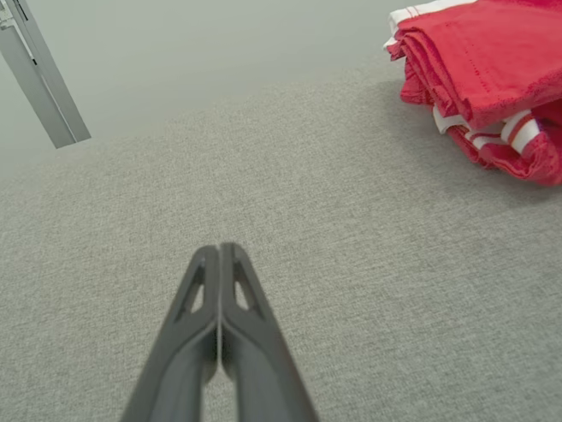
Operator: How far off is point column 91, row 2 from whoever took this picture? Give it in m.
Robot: 0.62 metres
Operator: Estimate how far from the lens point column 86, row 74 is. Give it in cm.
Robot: 68 centimetres
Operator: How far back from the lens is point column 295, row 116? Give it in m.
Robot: 0.37 metres
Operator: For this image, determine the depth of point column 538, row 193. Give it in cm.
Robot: 25 centimetres
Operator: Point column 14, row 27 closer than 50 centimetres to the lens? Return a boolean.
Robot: False
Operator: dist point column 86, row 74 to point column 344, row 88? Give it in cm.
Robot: 49 centimetres
